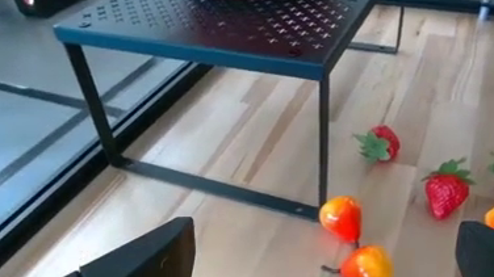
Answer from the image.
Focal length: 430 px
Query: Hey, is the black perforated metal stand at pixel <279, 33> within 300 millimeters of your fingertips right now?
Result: yes
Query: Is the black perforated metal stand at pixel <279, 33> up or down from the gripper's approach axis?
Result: up
